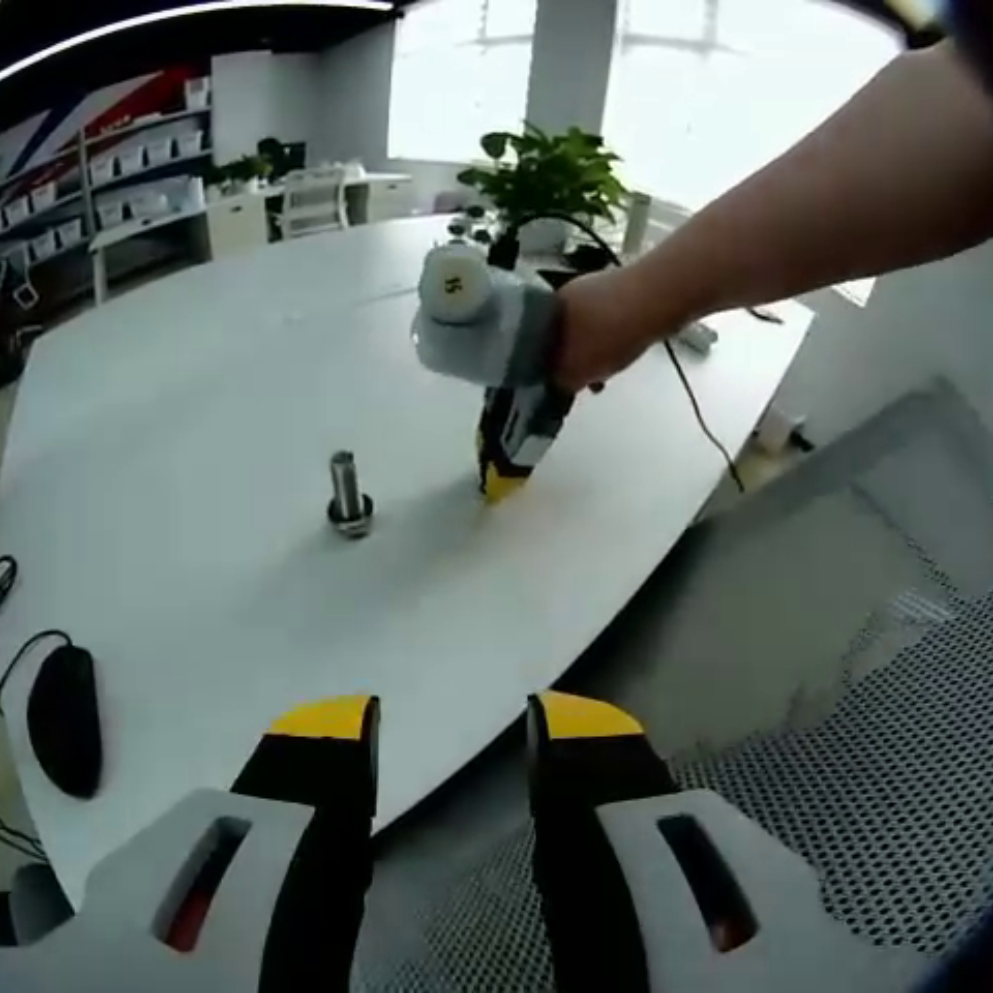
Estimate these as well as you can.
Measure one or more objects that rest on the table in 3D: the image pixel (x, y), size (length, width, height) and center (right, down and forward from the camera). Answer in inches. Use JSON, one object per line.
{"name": "metal bolt", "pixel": [350, 509], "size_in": [1.2, 0.8, 2.6], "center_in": [-4.2, 0.1, 11.8]}

